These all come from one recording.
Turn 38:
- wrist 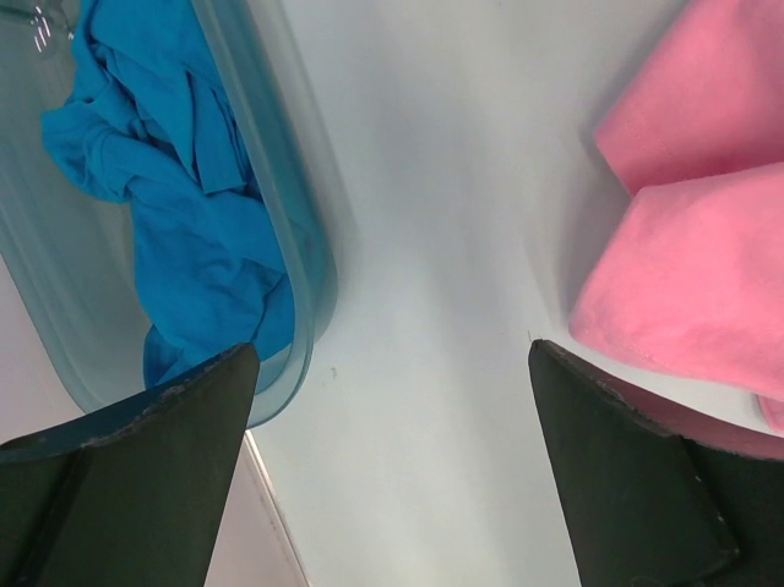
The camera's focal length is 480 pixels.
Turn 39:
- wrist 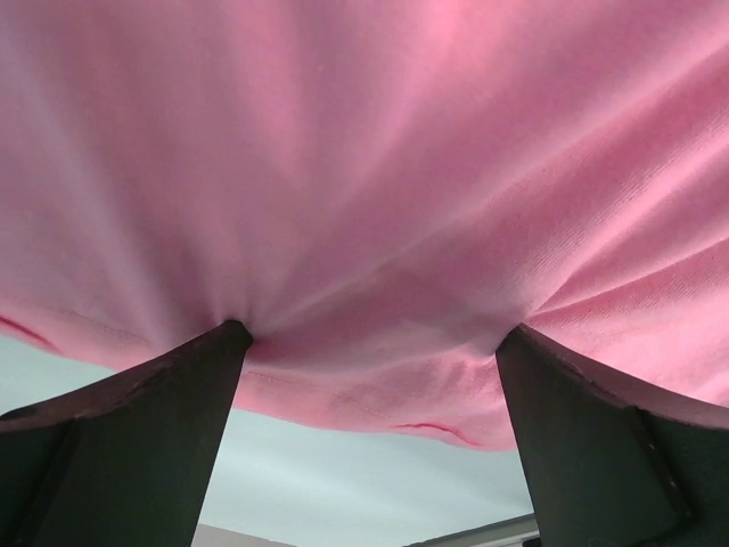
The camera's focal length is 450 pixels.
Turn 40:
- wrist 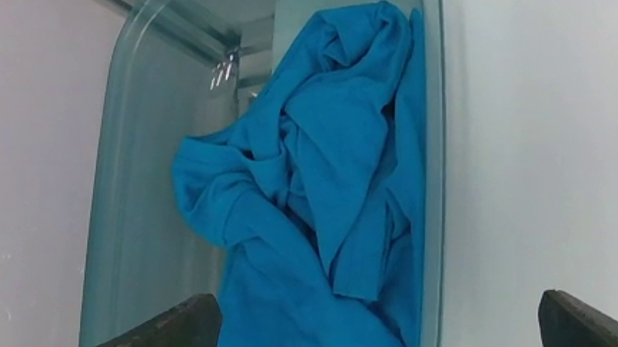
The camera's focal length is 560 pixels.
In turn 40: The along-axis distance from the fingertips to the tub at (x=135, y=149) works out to 0.23 m.
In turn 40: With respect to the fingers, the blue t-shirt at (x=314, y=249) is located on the left.
